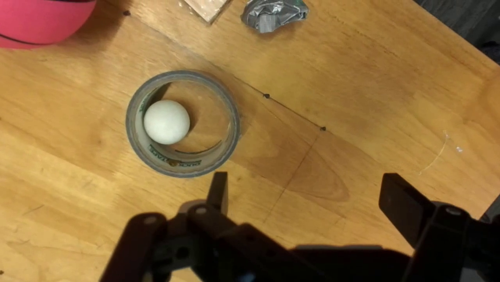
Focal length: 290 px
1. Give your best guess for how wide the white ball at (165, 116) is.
0.039 metres
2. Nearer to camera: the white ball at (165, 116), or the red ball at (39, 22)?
the red ball
